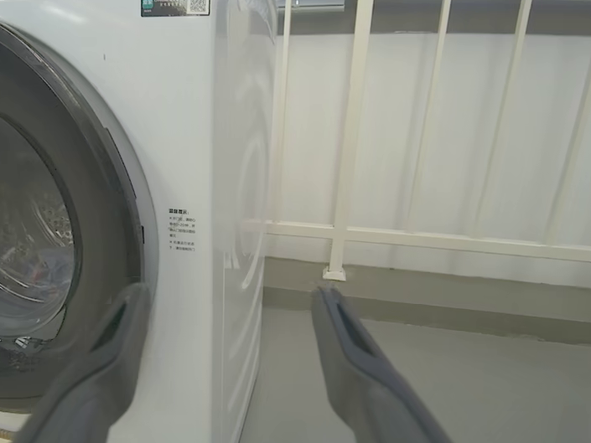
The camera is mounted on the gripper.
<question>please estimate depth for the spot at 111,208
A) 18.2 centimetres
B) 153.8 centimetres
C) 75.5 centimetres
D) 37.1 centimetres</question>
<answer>D</answer>
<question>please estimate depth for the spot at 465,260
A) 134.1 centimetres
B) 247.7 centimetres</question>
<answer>A</answer>
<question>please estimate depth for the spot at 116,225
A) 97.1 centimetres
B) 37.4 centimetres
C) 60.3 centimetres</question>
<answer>B</answer>
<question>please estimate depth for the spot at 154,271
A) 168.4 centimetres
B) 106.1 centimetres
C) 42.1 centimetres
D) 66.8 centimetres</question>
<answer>C</answer>
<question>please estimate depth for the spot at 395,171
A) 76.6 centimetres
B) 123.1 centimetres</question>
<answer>B</answer>
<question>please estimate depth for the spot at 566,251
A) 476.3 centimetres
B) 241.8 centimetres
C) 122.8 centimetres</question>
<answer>C</answer>
